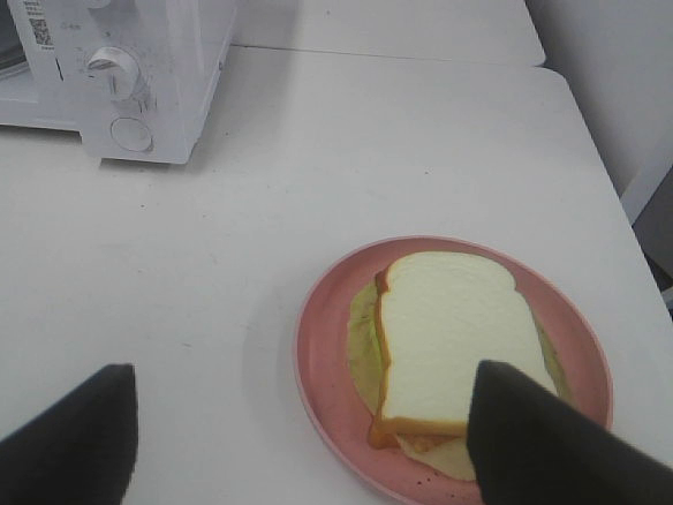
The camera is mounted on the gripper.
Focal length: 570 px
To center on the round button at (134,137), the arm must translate left.
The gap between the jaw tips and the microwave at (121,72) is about 38.5 centimeters.
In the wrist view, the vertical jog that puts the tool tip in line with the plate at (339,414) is 15.7 centimeters down.
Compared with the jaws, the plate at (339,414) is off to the right.
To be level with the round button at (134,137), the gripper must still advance 40.9 centimeters.
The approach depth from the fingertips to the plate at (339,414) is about 20.9 centimeters.
